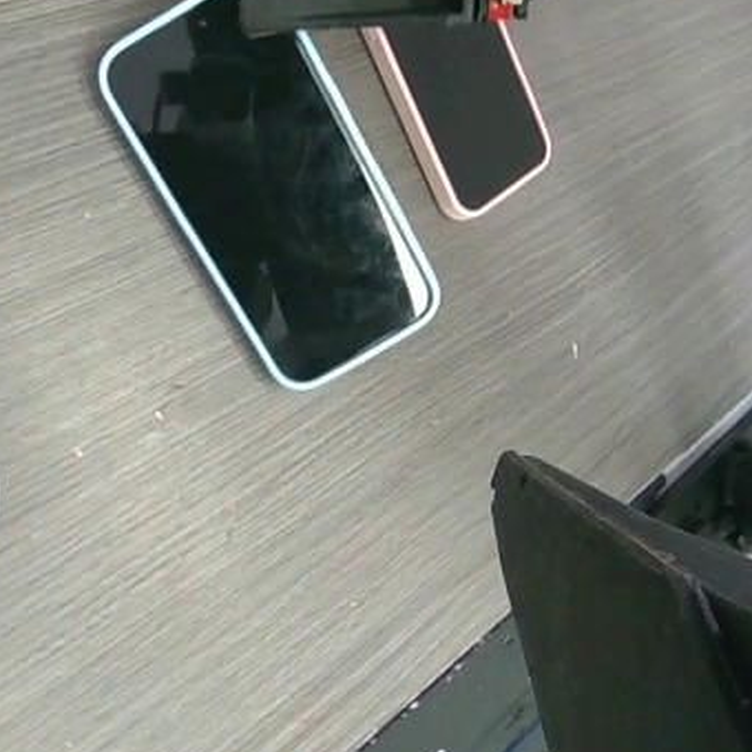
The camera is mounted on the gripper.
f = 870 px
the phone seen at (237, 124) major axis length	16.0 centimeters
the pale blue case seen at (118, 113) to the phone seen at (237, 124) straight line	4.9 centimeters
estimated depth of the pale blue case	31.8 centimeters
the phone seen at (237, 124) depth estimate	34.0 centimeters
